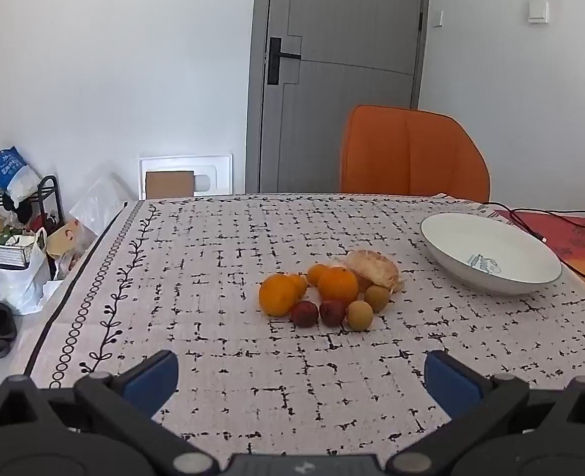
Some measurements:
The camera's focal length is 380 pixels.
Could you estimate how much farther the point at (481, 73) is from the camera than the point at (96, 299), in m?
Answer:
0.97 metres
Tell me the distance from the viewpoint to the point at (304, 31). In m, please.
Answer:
1.62 metres
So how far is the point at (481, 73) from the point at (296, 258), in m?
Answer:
1.37 metres
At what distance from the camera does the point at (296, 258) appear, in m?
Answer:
0.44 metres
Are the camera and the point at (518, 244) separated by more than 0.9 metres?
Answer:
no
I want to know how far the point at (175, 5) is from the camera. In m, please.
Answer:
1.46 metres
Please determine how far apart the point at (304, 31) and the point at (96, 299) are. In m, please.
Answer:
1.68 metres
